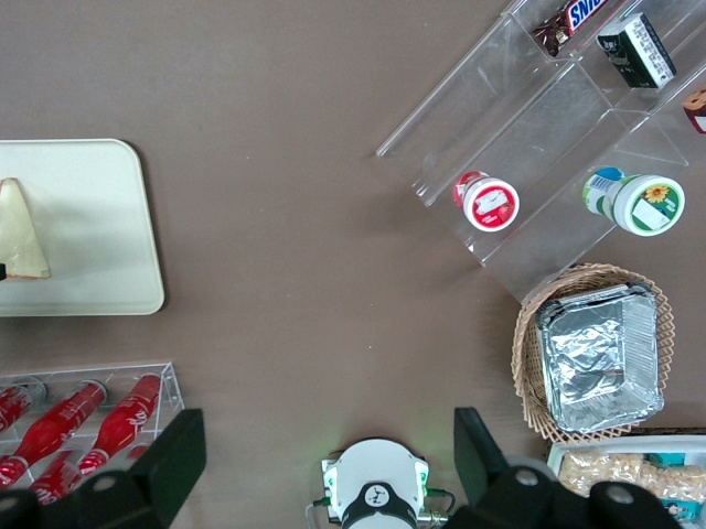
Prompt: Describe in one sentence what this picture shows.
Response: A brownish-grey table seen from above holds a white tray with a pale wedge of food, a clear bin of red bottles, a clear stand with small packaged items and tubs, a wicker basket with a foil-covered item, and a container of packaged food, with a white and black robot and dark gripper parts at the bottom edge.

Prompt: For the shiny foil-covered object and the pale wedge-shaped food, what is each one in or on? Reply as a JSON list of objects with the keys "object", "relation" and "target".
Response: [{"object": "foil-covered object", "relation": "in", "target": "wicker basket"}, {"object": "pale wedge-shaped food", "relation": "on", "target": "white tray"}]

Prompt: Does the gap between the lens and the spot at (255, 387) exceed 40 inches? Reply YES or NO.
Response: NO

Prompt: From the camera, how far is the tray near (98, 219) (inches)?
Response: 24.2 inches

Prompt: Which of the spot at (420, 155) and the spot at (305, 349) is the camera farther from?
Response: the spot at (305, 349)

